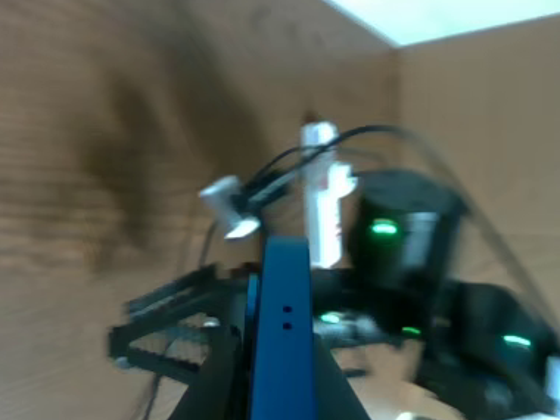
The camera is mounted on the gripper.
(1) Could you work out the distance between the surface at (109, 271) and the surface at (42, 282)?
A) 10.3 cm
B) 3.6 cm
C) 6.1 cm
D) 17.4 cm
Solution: C)
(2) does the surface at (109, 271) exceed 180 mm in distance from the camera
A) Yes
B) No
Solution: A)
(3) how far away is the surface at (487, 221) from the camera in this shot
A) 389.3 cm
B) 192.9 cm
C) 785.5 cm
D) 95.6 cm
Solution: D)
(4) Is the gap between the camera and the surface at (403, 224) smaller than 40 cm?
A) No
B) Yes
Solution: B)
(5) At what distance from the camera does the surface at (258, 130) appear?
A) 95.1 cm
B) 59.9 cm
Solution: B)
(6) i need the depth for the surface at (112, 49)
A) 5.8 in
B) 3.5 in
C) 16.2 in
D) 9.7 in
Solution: C)
